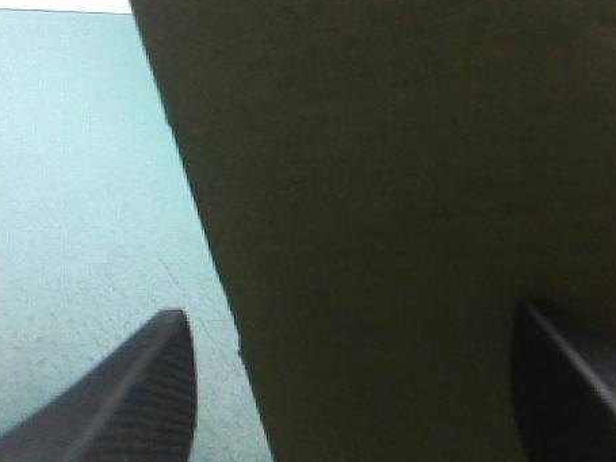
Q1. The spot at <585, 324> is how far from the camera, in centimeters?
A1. 11.3 cm

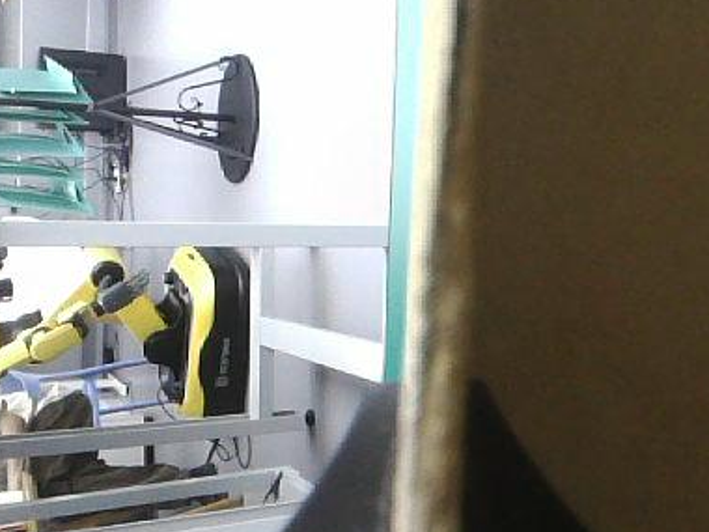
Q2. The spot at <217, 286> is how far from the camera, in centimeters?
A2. 256.6 cm

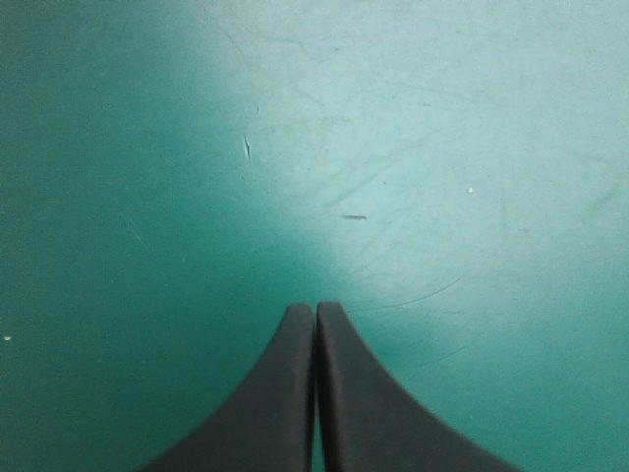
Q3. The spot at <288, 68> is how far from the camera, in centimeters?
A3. 18.4 cm

